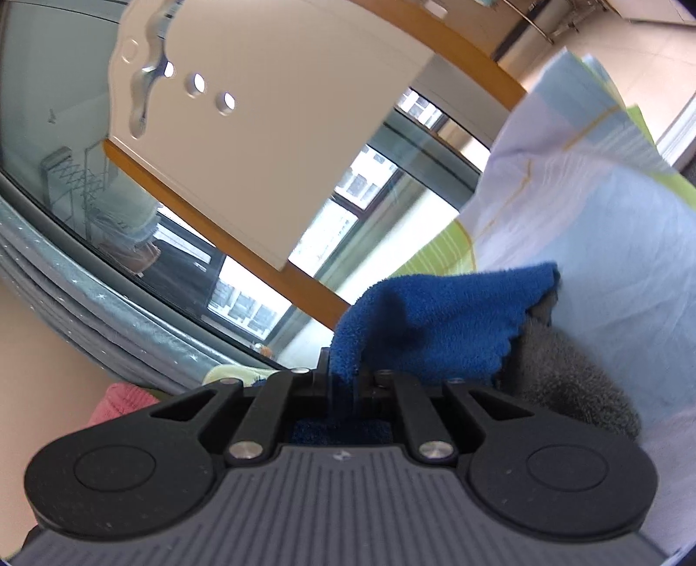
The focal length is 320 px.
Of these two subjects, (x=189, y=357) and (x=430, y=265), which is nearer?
(x=430, y=265)

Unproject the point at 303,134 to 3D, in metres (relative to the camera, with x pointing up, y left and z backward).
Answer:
(0.153, 0.038, -0.320)

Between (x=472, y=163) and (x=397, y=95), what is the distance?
41.1cm

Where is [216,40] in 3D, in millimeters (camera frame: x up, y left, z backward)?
(266, 137, -272)

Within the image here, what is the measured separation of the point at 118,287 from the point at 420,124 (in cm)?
109.4

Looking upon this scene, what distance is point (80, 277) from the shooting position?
2.748 feet

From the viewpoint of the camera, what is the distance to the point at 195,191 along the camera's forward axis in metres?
0.406

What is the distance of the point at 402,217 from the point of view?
2385 mm

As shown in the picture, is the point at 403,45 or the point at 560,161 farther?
the point at 403,45

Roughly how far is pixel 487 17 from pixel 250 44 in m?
2.077

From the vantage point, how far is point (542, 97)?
0.647ft

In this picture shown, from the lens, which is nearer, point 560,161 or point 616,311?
point 616,311

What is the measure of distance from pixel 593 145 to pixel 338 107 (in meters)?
0.238

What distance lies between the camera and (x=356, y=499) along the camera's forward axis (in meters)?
0.044

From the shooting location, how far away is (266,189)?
0.375 metres

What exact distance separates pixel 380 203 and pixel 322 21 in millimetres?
2324

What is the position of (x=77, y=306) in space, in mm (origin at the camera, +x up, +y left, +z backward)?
(-91, 883, -831)

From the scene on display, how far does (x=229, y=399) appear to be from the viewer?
0.076 m

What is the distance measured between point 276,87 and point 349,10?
11.3cm

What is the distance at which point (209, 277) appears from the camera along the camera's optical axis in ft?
9.802

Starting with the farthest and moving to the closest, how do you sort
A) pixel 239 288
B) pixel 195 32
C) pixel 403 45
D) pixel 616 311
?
pixel 239 288, pixel 195 32, pixel 403 45, pixel 616 311

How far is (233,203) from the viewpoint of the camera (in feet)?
1.316

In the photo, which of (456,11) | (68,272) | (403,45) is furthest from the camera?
(456,11)
